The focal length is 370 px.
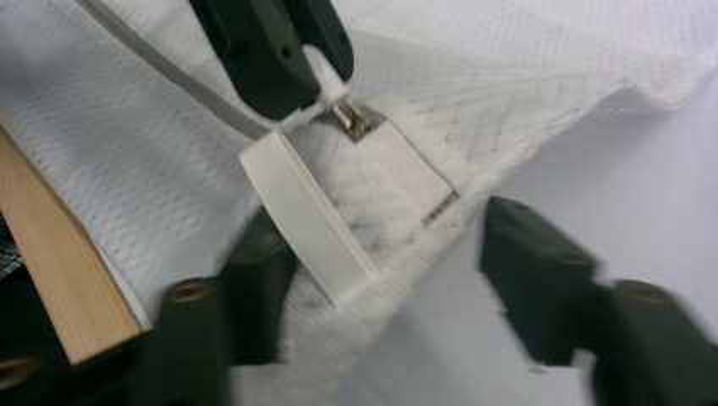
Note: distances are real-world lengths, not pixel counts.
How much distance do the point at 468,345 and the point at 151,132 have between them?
0.184 meters

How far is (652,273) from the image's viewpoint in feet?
0.516

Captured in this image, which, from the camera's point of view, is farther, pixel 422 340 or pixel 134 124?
pixel 134 124

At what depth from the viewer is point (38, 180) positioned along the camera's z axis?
19.2 centimetres

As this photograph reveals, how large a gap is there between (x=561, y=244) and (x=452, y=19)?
22.2 centimetres

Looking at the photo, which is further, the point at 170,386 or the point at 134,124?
the point at 134,124

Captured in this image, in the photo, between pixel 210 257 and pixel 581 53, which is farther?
pixel 581 53

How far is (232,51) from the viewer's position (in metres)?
0.084

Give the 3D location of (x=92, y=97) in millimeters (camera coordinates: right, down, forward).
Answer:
(-149, -59, 205)

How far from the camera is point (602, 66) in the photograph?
22.6 cm

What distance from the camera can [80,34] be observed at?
0.214 metres

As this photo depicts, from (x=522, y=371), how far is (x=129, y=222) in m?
0.182

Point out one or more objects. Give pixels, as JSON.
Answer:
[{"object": "white strap", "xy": [305, 215]}, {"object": "metal slider", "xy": [356, 117]}]

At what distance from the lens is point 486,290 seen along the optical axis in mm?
159

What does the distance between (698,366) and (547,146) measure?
0.164 m

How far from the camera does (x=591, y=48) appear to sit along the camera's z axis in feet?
0.771

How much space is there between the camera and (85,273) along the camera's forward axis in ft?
0.547

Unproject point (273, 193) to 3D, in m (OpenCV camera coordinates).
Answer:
(-0.020, -0.002, 0.086)
